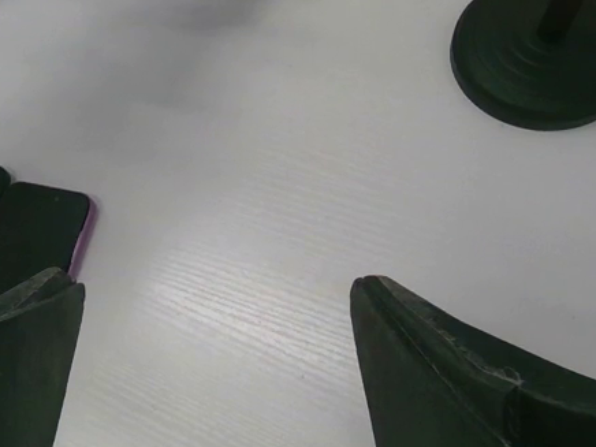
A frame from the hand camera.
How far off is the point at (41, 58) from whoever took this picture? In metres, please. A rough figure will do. ~0.44 metres
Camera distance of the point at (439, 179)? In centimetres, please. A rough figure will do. ~38 centimetres
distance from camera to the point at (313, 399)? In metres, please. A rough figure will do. ~0.34 metres
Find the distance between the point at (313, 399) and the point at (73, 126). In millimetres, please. ~254 millimetres
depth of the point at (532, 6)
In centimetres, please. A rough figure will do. ~40 centimetres
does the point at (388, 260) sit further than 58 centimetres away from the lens no
